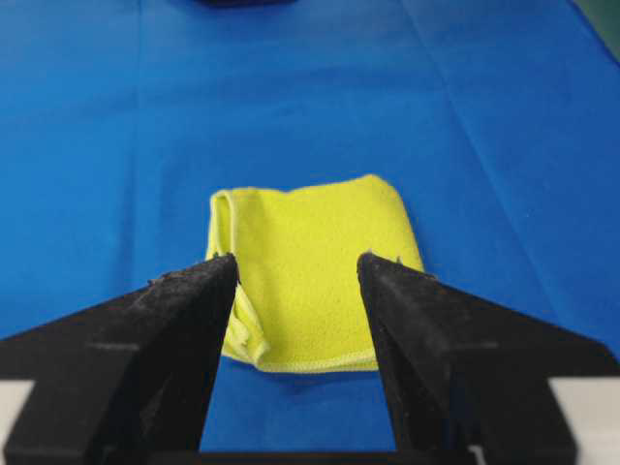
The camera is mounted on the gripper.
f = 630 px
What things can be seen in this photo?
A folded yellow cloth, a blue covering beneath it, and two dark gripper fingers.
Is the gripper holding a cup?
No, it holds no cup.
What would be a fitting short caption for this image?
Gripper above a folded yellow cloth
Need depth of pixel (16, 301) from the camera. A rough figure will do.
The camera is 415 mm from pixel (16, 301).
